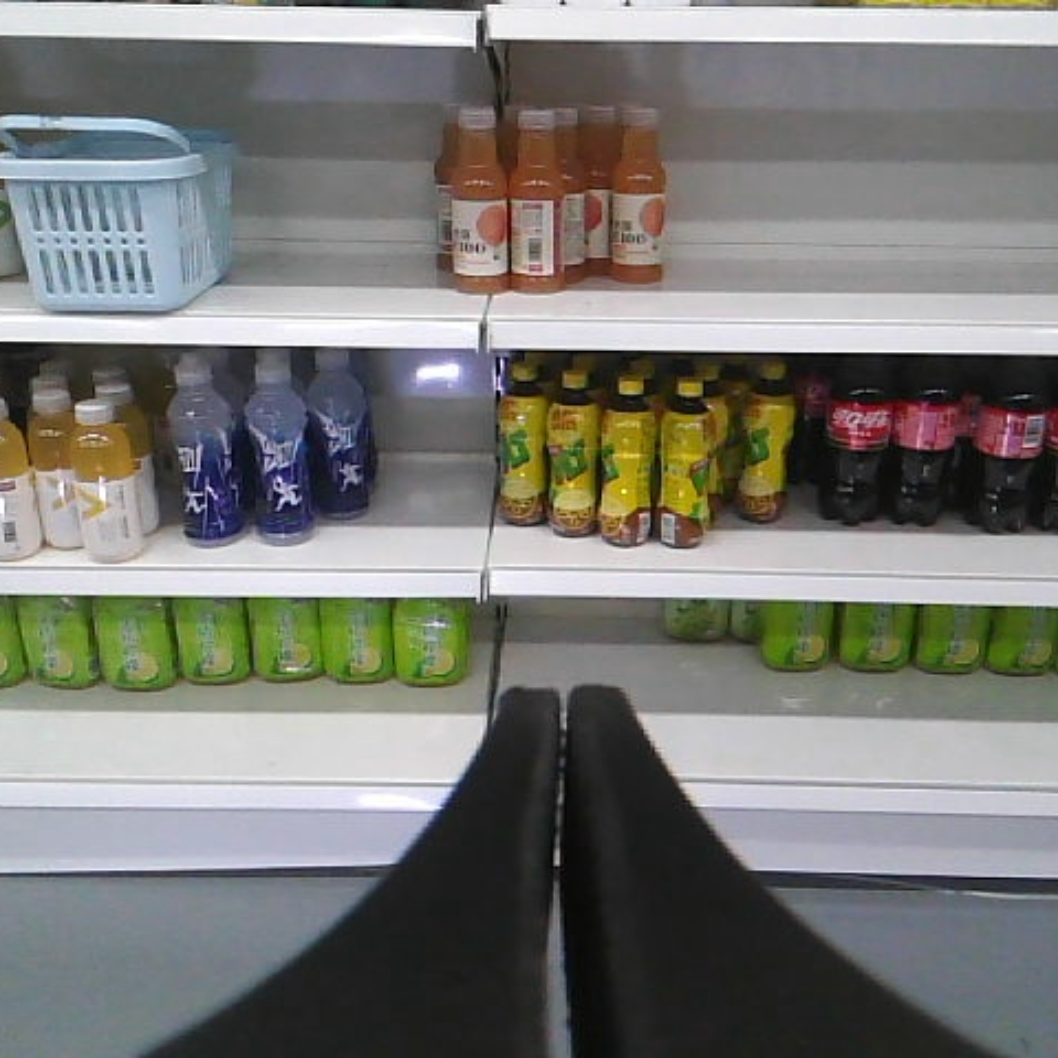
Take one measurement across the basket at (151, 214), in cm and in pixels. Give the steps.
Physical span ≈ 23.6 cm
Endpoints: (12, 214), (230, 214)
Span in the image = 230 − 12 = 218 px
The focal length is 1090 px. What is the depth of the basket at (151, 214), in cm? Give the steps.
Depth = focal length × physical span / span in the image = 1090 × 23.6 / 218 = 118.0 cm
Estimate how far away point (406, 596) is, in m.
1.280
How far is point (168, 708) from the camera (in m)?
1.441
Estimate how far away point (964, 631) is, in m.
1.479
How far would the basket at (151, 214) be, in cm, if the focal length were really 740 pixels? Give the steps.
Depth = focal length × physical span / span in the image = 740 × 23.6 / 218 = 80.1 cm
